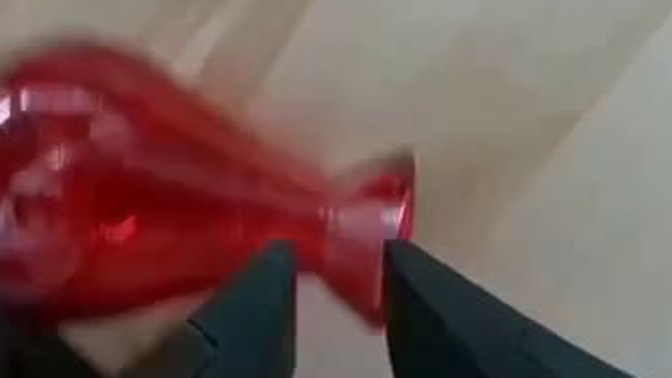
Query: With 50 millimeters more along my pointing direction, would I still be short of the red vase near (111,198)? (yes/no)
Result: No
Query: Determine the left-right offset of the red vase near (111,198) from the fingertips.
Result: Left 0.049 meters
